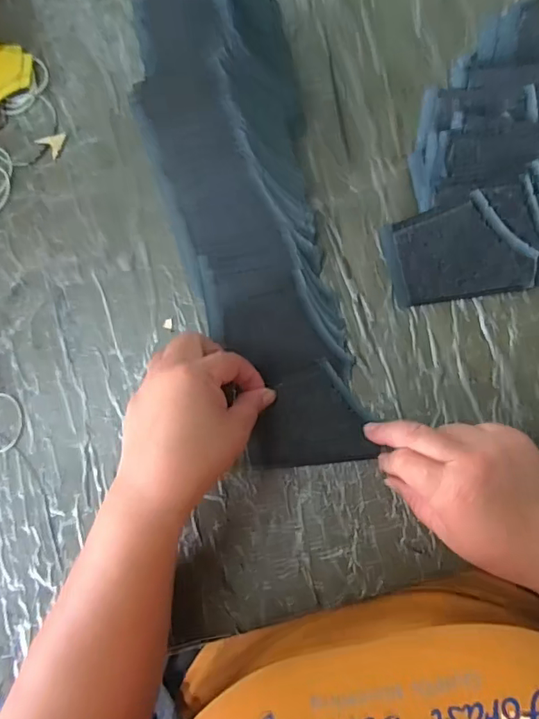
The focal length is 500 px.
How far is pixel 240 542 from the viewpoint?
37.2 cm

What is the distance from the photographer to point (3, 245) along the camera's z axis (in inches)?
17.71

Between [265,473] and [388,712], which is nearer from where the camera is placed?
[388,712]

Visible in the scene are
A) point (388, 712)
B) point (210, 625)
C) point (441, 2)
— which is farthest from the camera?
point (441, 2)

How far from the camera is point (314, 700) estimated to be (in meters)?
0.23

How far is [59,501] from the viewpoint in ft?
1.33

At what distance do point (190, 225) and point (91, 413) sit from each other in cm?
17.0

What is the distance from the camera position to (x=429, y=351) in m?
0.37

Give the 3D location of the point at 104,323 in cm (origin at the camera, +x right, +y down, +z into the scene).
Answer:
(-13.2, -2.8, 42.3)

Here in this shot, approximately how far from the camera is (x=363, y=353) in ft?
1.24

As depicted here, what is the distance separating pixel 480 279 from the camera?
36.1 centimetres

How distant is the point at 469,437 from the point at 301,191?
0.22 metres

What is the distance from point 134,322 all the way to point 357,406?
19.3cm

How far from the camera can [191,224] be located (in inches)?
15.72

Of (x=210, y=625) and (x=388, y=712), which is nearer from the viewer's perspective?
(x=388, y=712)

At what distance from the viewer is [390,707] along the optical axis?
21.9 cm

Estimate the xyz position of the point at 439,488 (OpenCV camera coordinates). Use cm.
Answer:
(10.6, 8.0, 29.4)

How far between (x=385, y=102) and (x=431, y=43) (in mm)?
60

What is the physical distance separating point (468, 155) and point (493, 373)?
161 mm

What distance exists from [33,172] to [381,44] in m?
0.31

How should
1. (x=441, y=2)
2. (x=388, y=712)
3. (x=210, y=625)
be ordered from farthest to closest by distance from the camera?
(x=441, y=2) → (x=210, y=625) → (x=388, y=712)

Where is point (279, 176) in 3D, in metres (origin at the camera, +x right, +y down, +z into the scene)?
(0.011, -0.138, 0.384)
